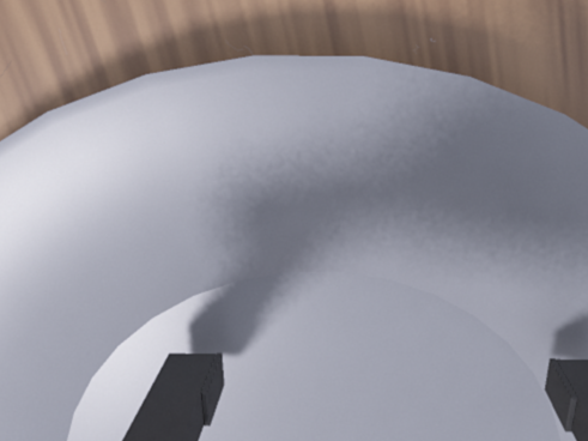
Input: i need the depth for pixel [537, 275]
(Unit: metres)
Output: 0.144
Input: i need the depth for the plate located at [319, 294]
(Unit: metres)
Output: 0.156
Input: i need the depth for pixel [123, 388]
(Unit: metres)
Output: 0.170
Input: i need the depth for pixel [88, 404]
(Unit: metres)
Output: 0.172
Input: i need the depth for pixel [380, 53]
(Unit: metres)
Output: 0.138
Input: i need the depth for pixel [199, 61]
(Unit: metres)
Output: 0.141
